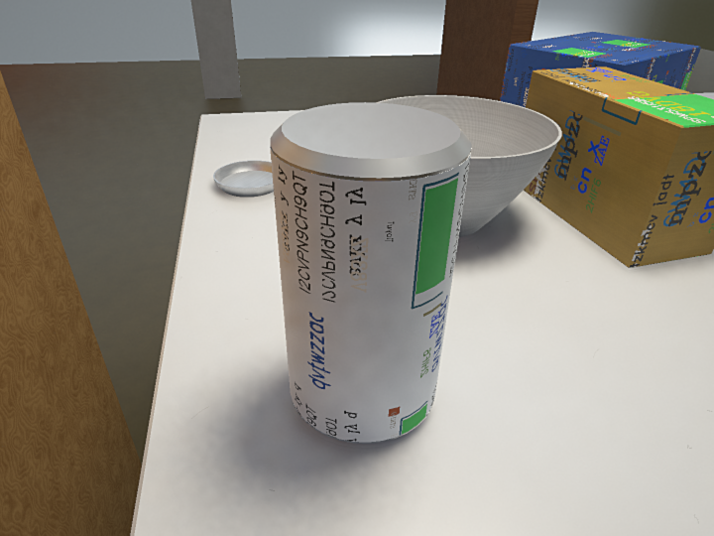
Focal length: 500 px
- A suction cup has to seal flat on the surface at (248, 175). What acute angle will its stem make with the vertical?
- 1 degree.
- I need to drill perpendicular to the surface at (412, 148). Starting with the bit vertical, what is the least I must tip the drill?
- 0 degrees.
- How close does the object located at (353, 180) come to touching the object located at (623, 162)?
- 6.6 inches.
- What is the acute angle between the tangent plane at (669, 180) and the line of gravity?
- 0 degrees.
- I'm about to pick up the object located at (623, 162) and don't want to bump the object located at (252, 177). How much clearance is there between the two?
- 7.6 inches.
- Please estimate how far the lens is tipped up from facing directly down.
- 57 degrees.
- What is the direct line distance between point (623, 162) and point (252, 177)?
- 11.1 inches.
